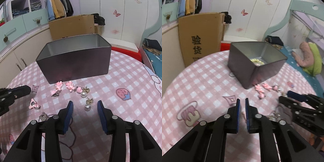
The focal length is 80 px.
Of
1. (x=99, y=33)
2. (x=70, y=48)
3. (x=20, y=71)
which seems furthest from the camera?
(x=99, y=33)

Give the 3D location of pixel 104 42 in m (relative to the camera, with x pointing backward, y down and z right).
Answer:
(-0.150, -0.087, 0.049)

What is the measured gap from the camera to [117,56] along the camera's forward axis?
0.212 meters

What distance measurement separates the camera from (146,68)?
168mm

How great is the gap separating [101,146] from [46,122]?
8.5 centimetres

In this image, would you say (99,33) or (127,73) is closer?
(127,73)

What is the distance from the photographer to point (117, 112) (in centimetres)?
11.1

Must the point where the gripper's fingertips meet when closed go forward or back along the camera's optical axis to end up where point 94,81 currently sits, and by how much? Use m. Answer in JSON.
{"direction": "forward", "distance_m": 0.034}

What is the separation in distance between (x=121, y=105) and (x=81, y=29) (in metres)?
0.733

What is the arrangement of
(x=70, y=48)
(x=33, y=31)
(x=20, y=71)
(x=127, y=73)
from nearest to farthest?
(x=127, y=73)
(x=70, y=48)
(x=20, y=71)
(x=33, y=31)

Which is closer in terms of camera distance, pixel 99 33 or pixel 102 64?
pixel 102 64

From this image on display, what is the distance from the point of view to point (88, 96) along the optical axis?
0.139m

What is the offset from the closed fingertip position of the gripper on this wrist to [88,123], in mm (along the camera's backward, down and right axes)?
(20, 26, 1)

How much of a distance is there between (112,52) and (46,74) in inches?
8.24

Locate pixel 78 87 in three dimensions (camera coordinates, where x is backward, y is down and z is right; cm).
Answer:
(-14.2, 1.1, -0.5)

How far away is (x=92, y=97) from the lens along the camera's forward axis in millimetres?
138

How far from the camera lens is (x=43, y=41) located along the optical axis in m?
0.722

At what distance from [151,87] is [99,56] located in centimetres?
14.9

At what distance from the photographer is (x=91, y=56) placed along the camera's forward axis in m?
0.131

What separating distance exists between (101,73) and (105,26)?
133.1 cm

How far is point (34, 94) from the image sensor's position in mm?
159

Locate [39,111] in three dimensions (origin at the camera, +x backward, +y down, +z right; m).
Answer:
(-0.130, 0.059, -0.084)

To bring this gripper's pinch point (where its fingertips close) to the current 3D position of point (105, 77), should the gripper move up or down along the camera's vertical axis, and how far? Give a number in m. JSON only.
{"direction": "up", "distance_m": 0.049}

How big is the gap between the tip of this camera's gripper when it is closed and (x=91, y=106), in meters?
0.008

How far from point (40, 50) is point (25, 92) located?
31.34 inches

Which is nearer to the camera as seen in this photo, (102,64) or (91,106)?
(91,106)

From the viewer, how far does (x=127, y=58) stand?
0.202 metres
